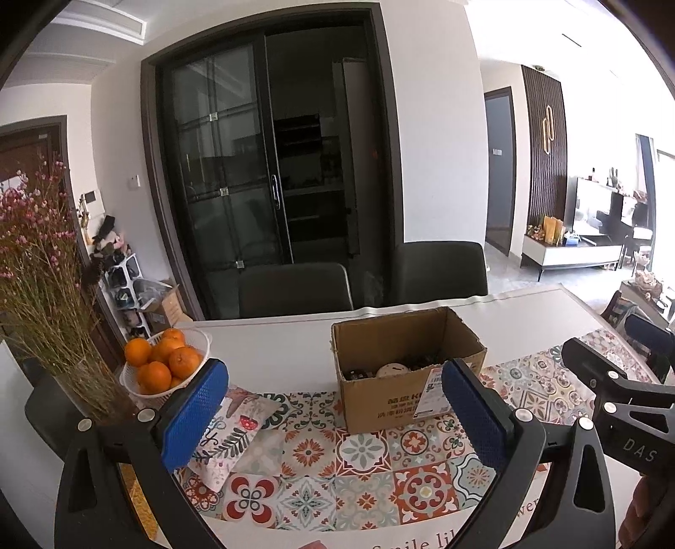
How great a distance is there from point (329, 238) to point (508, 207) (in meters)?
3.168

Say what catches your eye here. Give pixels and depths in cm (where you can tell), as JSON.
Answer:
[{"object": "open cardboard box", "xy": [401, 372]}, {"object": "floral pouch", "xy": [232, 431], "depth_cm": 37.5}]

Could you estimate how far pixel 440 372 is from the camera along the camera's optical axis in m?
0.351

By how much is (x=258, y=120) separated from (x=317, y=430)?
156.6 centimetres

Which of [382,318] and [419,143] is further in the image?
[419,143]

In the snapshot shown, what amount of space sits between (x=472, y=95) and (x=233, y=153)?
1.523 metres

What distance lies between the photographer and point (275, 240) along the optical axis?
163.5 cm

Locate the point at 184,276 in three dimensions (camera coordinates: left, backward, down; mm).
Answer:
(1083, -1649, -75)

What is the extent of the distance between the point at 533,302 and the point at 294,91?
1719 mm

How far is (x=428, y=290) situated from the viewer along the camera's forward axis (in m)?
0.927

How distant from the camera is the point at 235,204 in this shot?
1511 mm

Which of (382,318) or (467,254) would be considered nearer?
(382,318)

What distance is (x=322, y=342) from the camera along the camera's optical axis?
660 mm

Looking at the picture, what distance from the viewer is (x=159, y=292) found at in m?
1.489

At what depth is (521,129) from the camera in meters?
1.878

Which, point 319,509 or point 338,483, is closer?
point 319,509

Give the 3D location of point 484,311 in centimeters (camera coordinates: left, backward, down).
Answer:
(-45.2, -68.9, 7.3)

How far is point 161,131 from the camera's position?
1.207 metres
